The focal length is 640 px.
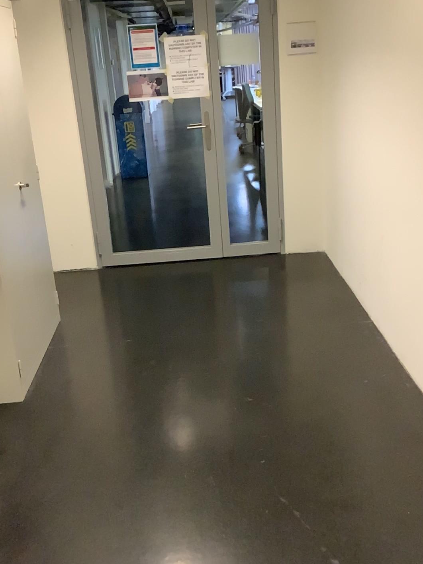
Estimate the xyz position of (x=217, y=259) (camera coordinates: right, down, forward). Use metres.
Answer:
(0.05, -0.18, 4.99)

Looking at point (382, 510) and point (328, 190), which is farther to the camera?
point (328, 190)

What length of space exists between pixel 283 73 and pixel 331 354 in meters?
2.22

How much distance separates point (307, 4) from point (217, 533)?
348cm

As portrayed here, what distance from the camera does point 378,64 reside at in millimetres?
3145

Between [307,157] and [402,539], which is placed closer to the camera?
[402,539]

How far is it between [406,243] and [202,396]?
121cm

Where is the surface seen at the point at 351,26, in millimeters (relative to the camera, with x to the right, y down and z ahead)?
(811, -1476, 3584)

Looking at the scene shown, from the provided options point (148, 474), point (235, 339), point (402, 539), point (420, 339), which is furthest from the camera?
point (235, 339)

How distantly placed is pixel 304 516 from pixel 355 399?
814 millimetres

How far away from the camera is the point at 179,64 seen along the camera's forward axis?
453 cm

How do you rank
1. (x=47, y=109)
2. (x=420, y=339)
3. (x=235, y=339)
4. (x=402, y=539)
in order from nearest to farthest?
1. (x=402, y=539)
2. (x=420, y=339)
3. (x=235, y=339)
4. (x=47, y=109)

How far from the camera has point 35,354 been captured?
3508 millimetres

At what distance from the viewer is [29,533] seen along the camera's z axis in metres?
2.27

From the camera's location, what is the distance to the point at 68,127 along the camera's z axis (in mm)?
4640

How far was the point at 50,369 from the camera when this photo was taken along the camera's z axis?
344cm

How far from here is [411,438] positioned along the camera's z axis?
2.61m

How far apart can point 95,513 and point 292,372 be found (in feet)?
4.16

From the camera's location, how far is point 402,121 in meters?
2.87

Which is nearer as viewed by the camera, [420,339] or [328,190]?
[420,339]

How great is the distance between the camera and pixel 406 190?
9.56 feet

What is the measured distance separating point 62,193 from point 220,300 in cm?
157

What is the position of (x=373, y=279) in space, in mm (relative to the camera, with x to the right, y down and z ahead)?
(914, -12, 3581)
